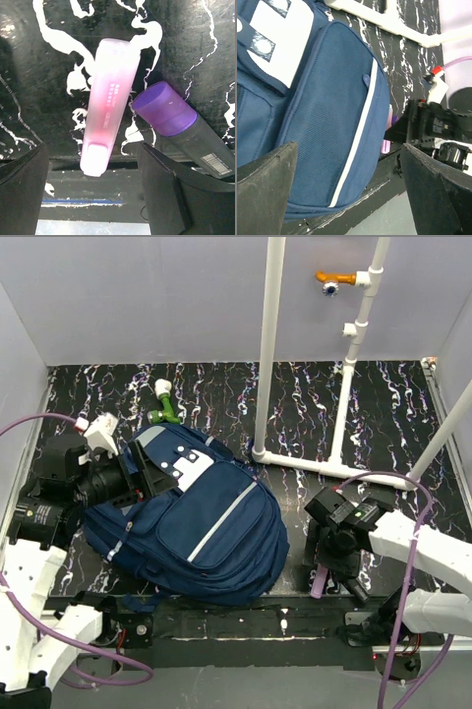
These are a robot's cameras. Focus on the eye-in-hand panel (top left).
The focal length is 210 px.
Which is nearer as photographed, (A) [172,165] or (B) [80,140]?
(A) [172,165]

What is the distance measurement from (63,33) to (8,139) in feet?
0.378

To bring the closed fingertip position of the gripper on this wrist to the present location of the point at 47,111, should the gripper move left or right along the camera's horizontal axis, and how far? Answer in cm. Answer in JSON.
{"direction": "left", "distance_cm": 3.0}

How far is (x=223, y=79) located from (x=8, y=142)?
0.176 metres

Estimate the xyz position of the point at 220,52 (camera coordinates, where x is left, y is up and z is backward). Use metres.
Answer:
(-0.055, 0.035, -0.121)

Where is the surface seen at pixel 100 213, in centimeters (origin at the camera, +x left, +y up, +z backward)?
(2.3, -12.5, -27.2)

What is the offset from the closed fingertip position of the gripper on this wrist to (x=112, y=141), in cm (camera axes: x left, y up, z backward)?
(-1.9, 0.2, -0.8)

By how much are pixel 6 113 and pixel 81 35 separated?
0.091 metres

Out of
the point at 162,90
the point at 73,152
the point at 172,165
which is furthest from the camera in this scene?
the point at 73,152

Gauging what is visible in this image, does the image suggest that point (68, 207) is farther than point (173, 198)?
Yes

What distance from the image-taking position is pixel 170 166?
9.9 centimetres

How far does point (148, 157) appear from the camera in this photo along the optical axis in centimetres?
12.0

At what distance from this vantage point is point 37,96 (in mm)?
147

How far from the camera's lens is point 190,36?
4.52 inches

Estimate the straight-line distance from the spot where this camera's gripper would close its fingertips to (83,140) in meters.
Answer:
0.030

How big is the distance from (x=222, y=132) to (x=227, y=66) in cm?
5.6

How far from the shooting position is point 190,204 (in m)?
0.070

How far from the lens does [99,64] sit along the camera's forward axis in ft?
0.383

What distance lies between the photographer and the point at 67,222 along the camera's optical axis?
30.2cm

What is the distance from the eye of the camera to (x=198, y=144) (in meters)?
0.149

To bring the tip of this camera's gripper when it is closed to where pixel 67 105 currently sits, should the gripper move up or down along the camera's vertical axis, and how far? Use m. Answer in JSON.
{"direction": "up", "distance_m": 0.028}

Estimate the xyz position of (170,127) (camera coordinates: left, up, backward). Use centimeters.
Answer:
(-3.3, -0.6, -13.6)

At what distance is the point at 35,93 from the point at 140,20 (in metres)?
0.084

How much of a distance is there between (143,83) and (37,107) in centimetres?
7.9

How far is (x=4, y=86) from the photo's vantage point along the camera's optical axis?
142mm

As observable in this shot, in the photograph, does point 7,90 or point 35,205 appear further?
point 7,90

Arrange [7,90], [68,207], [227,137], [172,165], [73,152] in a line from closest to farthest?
1. [172,165]
2. [7,90]
3. [227,137]
4. [73,152]
5. [68,207]
